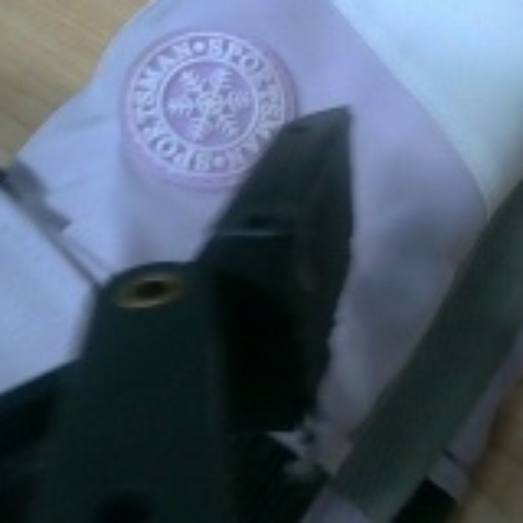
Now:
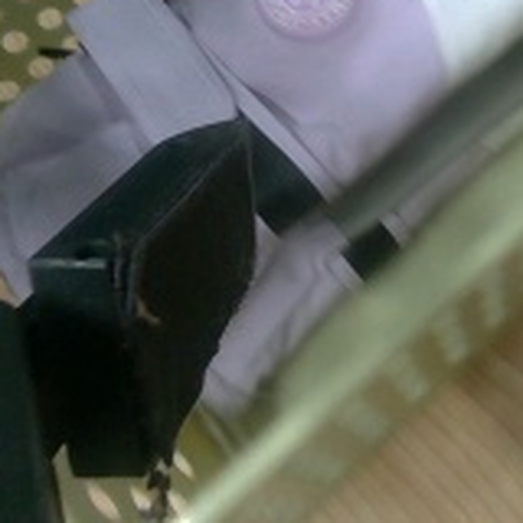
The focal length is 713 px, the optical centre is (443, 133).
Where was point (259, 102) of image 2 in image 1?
out of view
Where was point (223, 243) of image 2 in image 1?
on the gripper
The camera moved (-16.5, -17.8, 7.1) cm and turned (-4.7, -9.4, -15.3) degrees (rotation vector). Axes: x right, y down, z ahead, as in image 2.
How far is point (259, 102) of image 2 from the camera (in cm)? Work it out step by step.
In image 1: out of view, so can't triangulate
Depth by eye ~ 19.5 cm
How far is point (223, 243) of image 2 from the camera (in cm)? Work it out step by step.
In image 1: it moves with the camera, so can't triangulate
Depth by eye ~ 8.5 cm
